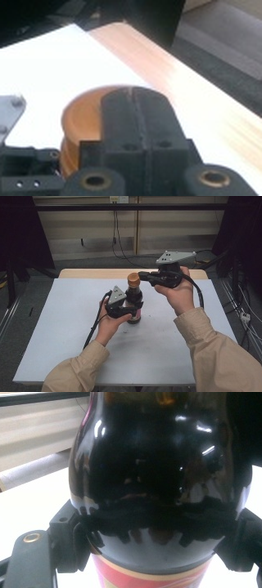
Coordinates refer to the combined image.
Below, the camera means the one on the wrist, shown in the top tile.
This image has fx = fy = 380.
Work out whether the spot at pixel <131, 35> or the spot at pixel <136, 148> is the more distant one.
The spot at pixel <131, 35>.
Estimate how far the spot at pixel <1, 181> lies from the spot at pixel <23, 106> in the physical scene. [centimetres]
6.0cm.
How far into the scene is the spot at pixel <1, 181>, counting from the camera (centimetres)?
21.1cm.
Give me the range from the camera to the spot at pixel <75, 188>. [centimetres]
6.8cm.
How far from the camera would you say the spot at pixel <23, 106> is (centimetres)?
17.8cm.
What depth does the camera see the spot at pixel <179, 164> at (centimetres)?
8.2cm.
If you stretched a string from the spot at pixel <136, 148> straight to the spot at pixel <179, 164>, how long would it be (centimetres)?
1.0cm.
